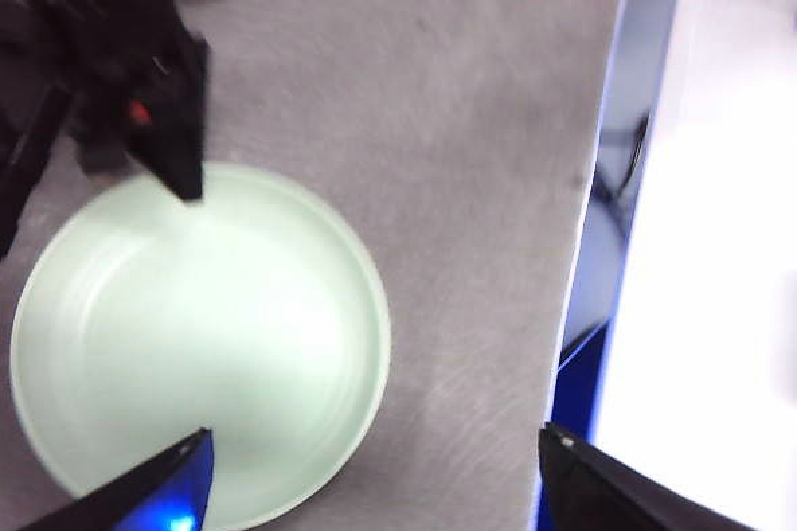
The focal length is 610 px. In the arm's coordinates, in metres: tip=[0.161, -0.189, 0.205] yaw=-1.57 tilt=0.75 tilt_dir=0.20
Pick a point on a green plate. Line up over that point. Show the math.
Green plate: pixel (227, 315)
Spot straight below the gripper: (449, 513)
Gap right in the picture ≈ -0.125 m
Gap up in the picture ≈ 0.114 m
Picture right, in the arm's axes = (cos(yaw), sin(yaw)) = (cos(-1.57), sin(-1.57)) = (0.001, -1.000)
Picture up, in the arm's axes = (-sin(yaw), cos(yaw)) = (1.000, 0.001)
Move = gap right · picture right + gap up · picture up = -0.125 · (0.001, -1.000) + 0.114 · (1.000, 0.001) = (0.114, 0.125) m
Goal = tip + move = (0.161, -0.189) + (0.114, 0.125) = (0.275, -0.064) m
Length of the move = √(0.114² + 0.125²) = 0.169 m
Lined up before moving (within 0.02 m)? 0.169 ≥ 0.02, so no
